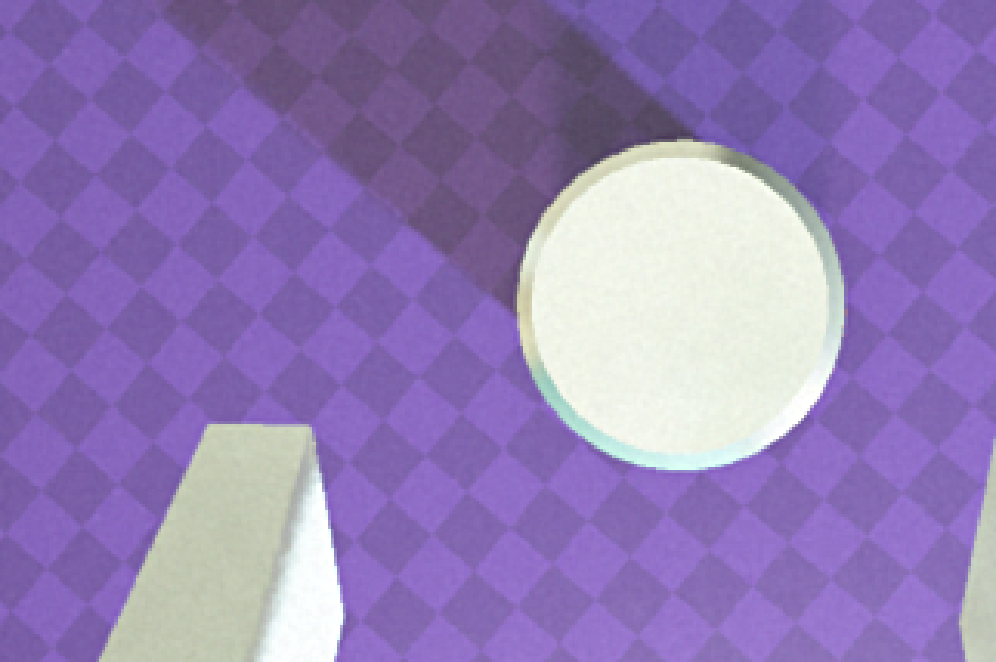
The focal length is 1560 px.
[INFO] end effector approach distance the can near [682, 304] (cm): 18.1
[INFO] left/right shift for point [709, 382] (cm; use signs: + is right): +0.9
